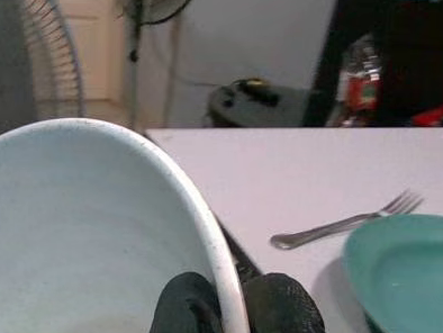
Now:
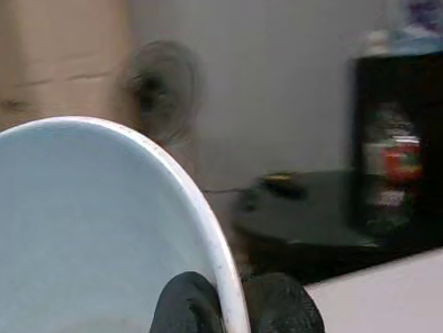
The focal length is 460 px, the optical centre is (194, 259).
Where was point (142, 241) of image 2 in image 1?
moved
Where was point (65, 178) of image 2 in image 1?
moved
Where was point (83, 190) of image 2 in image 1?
moved
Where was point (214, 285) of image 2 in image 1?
on the gripper
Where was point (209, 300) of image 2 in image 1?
on the gripper
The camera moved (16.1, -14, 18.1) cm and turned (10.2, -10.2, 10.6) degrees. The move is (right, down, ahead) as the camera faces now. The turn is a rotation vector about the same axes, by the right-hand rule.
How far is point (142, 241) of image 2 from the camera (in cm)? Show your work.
Match in image 1: it moved, so can't triangulate
Depth ~ 12.6 cm
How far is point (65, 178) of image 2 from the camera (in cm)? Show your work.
Match in image 1: it moved, so can't triangulate
Depth ~ 13.3 cm
